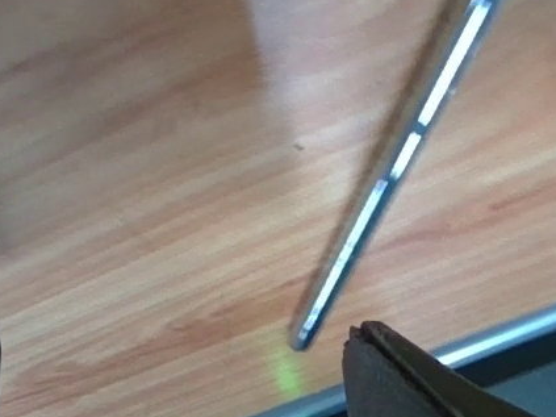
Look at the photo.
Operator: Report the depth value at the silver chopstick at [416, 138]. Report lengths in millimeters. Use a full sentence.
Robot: In camera coordinates, the silver chopstick at [416, 138] has a depth of 163 mm.
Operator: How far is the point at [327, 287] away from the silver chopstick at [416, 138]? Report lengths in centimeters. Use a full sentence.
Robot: As the crow flies, the point at [327, 287] to the silver chopstick at [416, 138] is 5.1 cm.
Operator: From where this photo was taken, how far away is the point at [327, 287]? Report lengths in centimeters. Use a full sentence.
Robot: Looking through the camera, the point at [327, 287] is about 20.0 cm away.
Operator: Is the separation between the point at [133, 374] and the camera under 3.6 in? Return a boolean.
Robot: False
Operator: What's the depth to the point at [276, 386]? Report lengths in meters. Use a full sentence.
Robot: The camera is separated from the point at [276, 386] by 0.247 m.
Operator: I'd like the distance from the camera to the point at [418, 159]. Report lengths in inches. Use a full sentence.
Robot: From where the picture was taken, the point at [418, 159] is about 6.8 in away.
